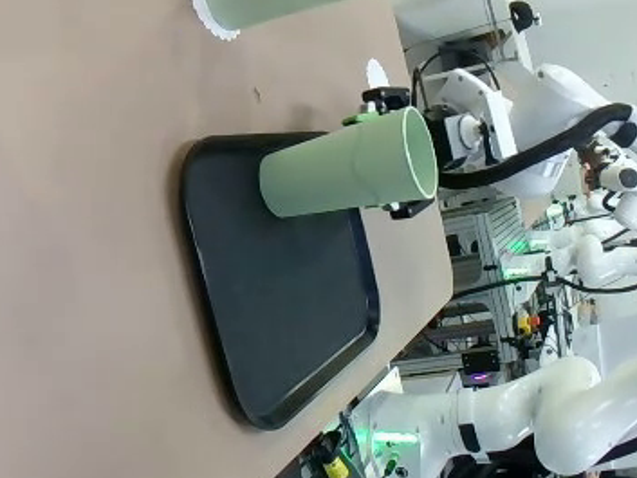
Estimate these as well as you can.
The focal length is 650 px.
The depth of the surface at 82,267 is 418 millimetres.
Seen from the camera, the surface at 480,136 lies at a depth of 732 millimetres.
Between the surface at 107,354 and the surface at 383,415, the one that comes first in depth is the surface at 107,354.
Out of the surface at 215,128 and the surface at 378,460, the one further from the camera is the surface at 378,460.
